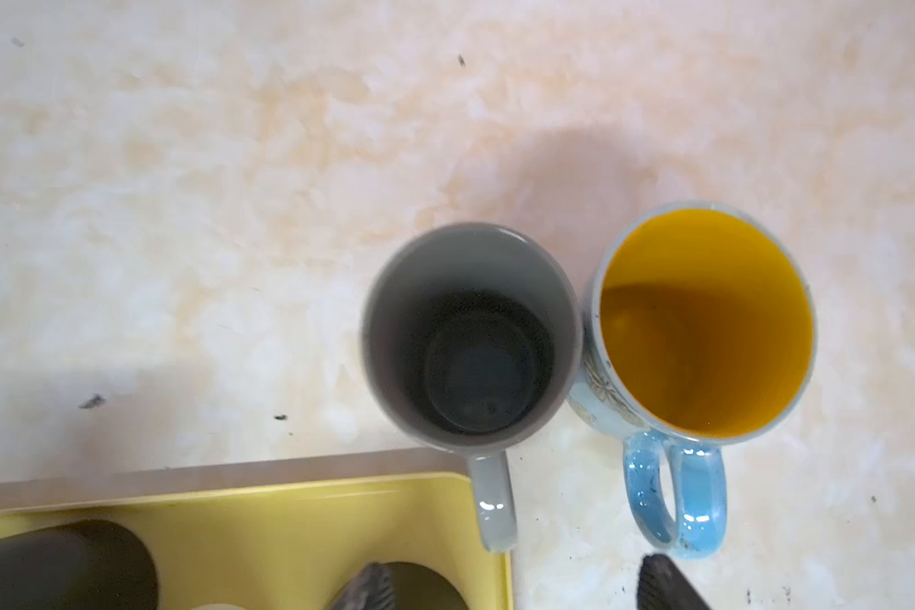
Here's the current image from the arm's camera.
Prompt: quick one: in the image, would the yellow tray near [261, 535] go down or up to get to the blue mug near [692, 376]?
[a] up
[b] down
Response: a

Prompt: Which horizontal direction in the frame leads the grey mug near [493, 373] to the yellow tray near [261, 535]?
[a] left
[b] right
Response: a

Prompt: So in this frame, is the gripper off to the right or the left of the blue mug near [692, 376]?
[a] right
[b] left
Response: b

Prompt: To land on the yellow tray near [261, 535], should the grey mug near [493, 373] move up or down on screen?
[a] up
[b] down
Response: b

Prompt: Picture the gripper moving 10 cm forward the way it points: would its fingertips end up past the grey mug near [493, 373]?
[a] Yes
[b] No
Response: b

